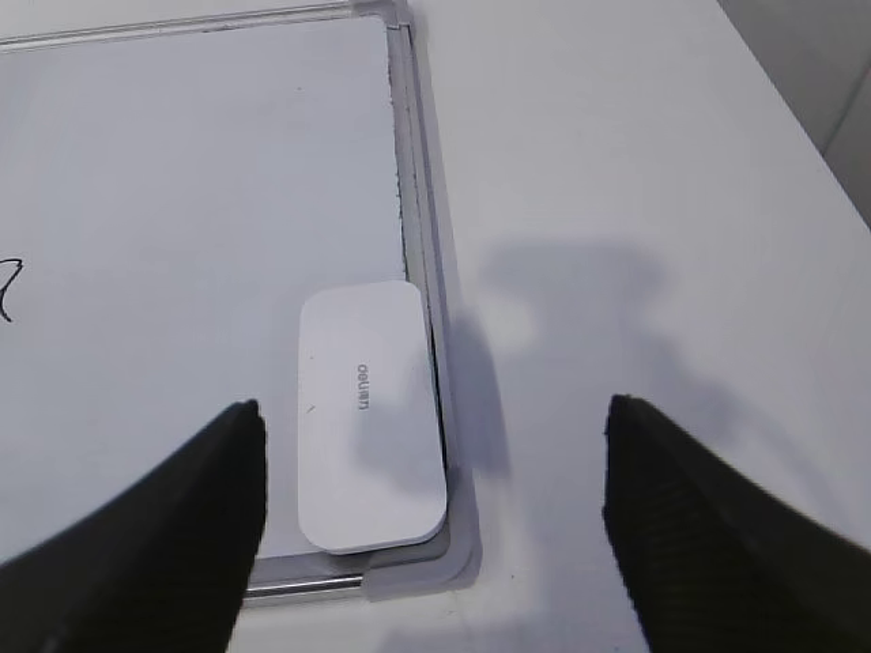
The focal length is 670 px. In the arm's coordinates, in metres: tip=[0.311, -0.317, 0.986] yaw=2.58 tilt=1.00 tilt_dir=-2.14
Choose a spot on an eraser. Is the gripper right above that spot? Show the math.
Eraser: pixel (370, 416)
Where the gripper would land: (415, 609)
Offset right in the image ≈ -0.020 m
Offset up in the image ≈ 0.073 m
Image right, in the arm's axes = (cos(yaw), sin(yaw)) = (cos(2.58), sin(2.58)) = (-0.846, 0.533)
Image up, in the arm's axes = (-sin(yaw), cos(yaw)) = (-0.533, -0.846)
Move = offset right × image right + offset up × image up = -0.020 × (-0.846, 0.533) + 0.073 × (-0.533, -0.846) = (-0.022, -0.072) m
Target = tip + move = (0.311, -0.317) + (-0.022, -0.072) = (0.289, -0.389) m
Length of the move = √((-0.022)² + (-0.072)²) = 0.075 m
Lined up (within 0.02 m)? 0.075 ≥ 0.02, so no
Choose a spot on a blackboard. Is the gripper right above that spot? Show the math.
Blackboard: pixel (203, 162)
Where the gripper would land: (415, 609)
Offset right in the image ≈ -0.141 m
Offset up in the image ≈ 0.278 m
Image right, in the arm's axes = (cos(yaw), sin(yaw)) = (cos(2.58), sin(2.58)) = (-0.846, 0.533)
Image up, in the arm's axes = (-sin(yaw), cos(yaw)) = (-0.533, -0.846)
Move = offset right × image right + offset up × image up = -0.141 × (-0.846, 0.533) + 0.278 × (-0.533, -0.846) = (-0.029, -0.310) m
Target = tip + move = (0.311, -0.317) + (-0.029, -0.310) = (0.282, -0.627) m
Length of the move = √((-0.029)² + (-0.310)²) = 0.311 m
Lined up (within 0.02 m)? 0.311 ≥ 0.02, so no
